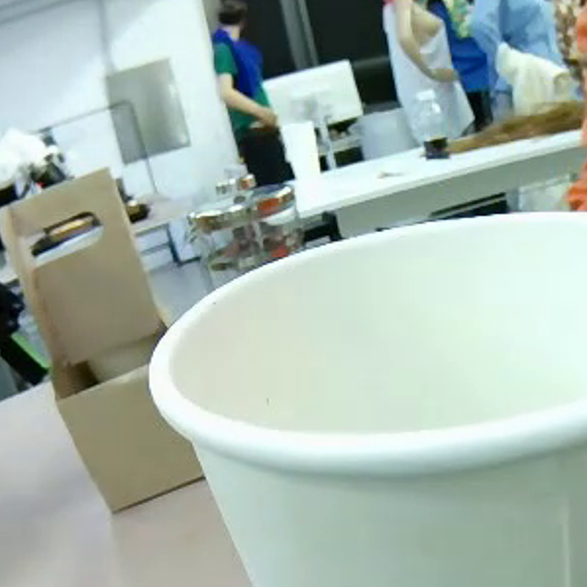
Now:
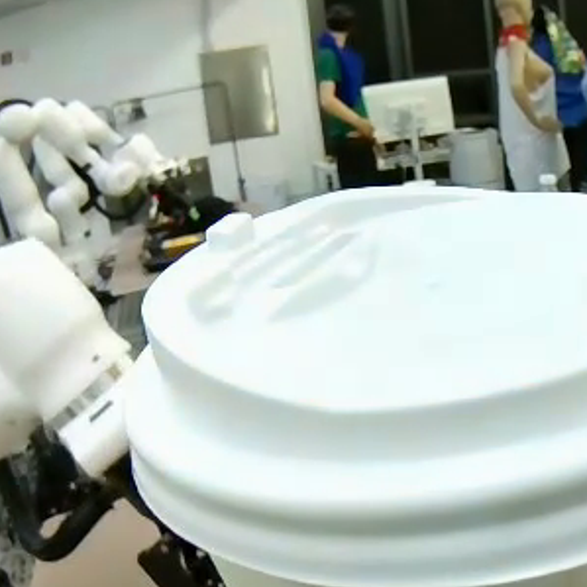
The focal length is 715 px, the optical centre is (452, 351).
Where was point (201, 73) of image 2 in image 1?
[106, 95]
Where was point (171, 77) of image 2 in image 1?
[77, 102]
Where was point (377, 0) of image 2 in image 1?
[276, 1]
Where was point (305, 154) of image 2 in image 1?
[219, 160]
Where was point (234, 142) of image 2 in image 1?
[147, 159]
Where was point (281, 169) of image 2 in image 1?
[197, 179]
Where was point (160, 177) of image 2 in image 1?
[40, 164]
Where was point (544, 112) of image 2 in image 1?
[438, 64]
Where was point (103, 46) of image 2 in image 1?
[6, 79]
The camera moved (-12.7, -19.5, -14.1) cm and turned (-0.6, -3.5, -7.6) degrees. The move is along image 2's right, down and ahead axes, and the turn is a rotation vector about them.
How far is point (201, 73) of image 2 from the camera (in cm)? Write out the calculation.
Same point in image 1: (106, 95)
Lens distortion: too large to triangulate
Estimated depth ≈ 563.9 cm
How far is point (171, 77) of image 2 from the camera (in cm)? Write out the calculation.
Same point in image 1: (77, 102)
Lens distortion: too large to triangulate
Estimated depth ≈ 556.2 cm
